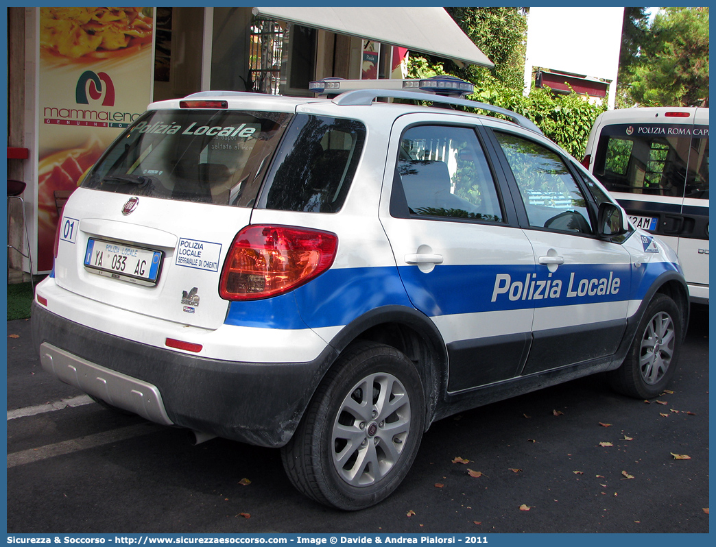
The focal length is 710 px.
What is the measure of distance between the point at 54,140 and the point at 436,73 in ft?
27.2

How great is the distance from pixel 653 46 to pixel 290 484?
1795 inches

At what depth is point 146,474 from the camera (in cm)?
346

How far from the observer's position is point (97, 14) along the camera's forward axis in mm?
7488

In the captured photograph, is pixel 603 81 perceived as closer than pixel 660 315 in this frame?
No

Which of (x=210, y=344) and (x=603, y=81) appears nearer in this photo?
(x=210, y=344)

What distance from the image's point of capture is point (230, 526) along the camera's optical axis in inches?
120

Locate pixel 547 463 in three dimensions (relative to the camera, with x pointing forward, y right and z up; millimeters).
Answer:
(3938, 1052, -1052)

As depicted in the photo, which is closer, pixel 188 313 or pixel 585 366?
pixel 188 313

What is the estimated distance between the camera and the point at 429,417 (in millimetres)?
3588

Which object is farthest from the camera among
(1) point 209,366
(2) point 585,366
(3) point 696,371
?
(3) point 696,371

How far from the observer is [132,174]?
3.38m

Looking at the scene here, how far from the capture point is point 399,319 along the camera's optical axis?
10.5ft

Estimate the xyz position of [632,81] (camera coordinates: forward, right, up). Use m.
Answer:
(43.06, 16.67, 11.67)

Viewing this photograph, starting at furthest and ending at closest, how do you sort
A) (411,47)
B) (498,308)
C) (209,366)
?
(411,47) → (498,308) → (209,366)

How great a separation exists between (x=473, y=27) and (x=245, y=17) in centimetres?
982

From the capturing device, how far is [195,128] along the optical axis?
3.33 meters

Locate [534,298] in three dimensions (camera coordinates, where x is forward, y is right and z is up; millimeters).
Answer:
(3953, 984, -139)

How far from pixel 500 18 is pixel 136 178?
57.0ft

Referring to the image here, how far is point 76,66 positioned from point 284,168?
17.8 ft

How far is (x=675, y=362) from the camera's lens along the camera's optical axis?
5.40 meters

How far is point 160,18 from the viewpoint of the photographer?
30.8ft

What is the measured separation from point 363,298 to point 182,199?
893mm
